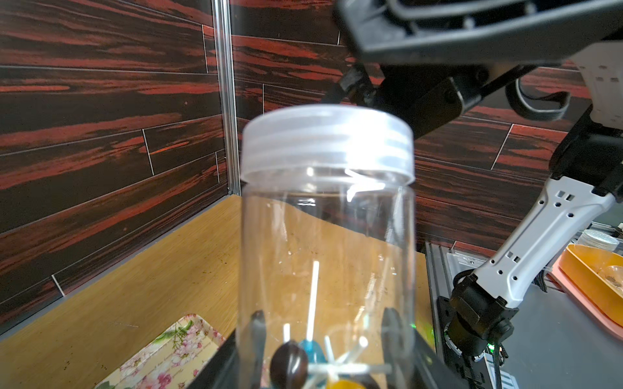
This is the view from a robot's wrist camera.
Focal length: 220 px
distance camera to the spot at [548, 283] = 24 inches.
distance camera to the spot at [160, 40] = 19 inches.
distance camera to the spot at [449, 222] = 26 inches.
